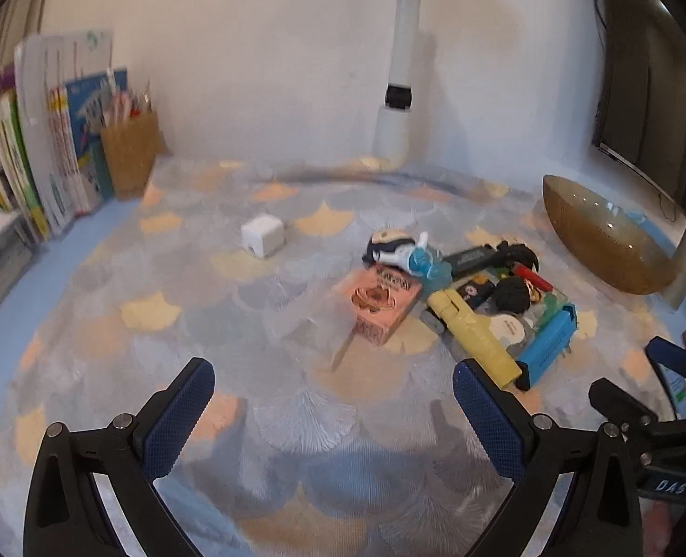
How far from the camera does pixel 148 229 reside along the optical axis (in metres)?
0.265

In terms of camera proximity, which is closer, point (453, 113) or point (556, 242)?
point (556, 242)

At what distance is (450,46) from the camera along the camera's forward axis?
29.4 centimetres

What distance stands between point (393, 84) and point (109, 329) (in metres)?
0.382

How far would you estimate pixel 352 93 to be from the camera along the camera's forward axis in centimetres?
34.9

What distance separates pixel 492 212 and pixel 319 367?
326 mm

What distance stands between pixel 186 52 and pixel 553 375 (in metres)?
0.581

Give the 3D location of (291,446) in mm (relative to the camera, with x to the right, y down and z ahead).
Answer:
(-25, 85, 125)

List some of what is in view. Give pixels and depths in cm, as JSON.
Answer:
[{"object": "pencil holder", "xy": [130, 158], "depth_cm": 29.3}, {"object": "pink box", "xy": [379, 305], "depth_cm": 18.3}, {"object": "yellow case", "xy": [475, 335], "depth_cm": 15.9}, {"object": "white charger cube", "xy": [263, 236], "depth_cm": 22.8}, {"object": "white lamp pole", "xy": [400, 70], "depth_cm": 26.9}]

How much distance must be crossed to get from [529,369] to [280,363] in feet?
0.517

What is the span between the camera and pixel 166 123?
1.146ft

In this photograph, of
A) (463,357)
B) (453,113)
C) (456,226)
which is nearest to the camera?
(463,357)

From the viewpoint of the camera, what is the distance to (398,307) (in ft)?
0.601

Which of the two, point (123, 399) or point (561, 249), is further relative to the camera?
point (561, 249)

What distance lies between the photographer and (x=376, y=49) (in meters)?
0.305

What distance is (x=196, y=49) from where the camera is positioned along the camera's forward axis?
27.8 centimetres

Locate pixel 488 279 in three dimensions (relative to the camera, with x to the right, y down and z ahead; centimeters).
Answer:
(13.6, 0.1, 24.3)

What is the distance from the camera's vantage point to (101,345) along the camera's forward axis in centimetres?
14.8
